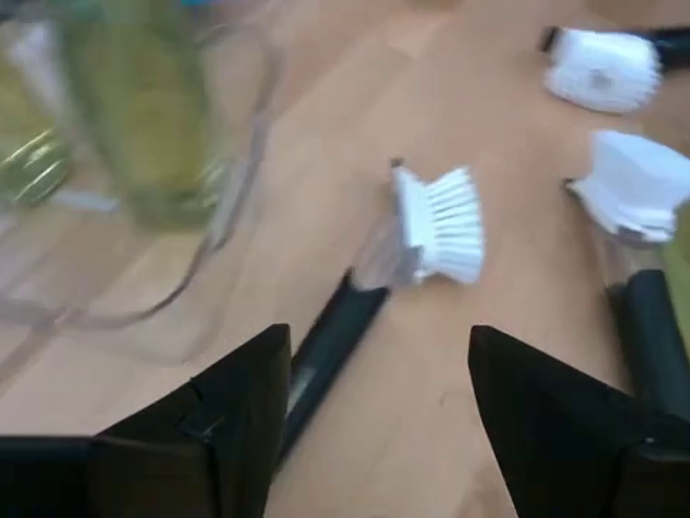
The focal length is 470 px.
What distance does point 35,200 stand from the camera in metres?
0.305

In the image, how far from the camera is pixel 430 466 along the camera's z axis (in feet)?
0.869

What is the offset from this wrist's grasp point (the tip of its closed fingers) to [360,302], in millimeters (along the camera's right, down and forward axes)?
(3, 5, 162)

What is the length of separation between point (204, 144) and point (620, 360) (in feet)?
0.972

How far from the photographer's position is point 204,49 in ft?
1.266

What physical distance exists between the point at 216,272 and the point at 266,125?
12.8 centimetres

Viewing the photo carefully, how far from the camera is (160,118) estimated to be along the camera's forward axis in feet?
0.782

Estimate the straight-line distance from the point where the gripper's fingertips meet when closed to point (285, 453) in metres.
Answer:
0.164

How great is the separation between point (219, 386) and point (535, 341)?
10.90 inches

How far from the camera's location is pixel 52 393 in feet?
0.837

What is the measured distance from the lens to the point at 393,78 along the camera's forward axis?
0.397 meters

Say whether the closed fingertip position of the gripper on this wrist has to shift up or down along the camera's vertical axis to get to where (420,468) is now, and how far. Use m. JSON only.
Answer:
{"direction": "down", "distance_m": 0.098}

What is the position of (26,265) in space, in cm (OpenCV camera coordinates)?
(-20.4, 0.4, 28.5)

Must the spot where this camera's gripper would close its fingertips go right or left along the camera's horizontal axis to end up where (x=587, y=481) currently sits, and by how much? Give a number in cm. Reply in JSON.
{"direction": "right", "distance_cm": 2.4}

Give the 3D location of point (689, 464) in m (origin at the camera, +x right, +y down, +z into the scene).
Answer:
(0.030, 0.018, 0.042)

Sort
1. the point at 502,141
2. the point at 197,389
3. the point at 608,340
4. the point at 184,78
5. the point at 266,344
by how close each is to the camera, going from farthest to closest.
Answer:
the point at 502,141
the point at 608,340
the point at 184,78
the point at 266,344
the point at 197,389

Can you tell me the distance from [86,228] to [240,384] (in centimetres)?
28.2

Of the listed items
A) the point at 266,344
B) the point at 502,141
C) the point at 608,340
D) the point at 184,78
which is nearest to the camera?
the point at 266,344

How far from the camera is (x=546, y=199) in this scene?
14.12 inches

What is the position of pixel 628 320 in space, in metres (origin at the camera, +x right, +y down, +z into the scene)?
(0.173, 0.037, 0.290)

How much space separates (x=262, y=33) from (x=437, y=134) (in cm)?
17.7

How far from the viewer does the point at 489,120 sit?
388 mm

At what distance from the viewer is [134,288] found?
0.945 ft

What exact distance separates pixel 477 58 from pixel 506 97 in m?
0.048

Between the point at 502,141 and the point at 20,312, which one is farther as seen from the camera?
the point at 502,141

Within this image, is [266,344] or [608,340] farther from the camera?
[608,340]

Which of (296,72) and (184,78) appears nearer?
(184,78)
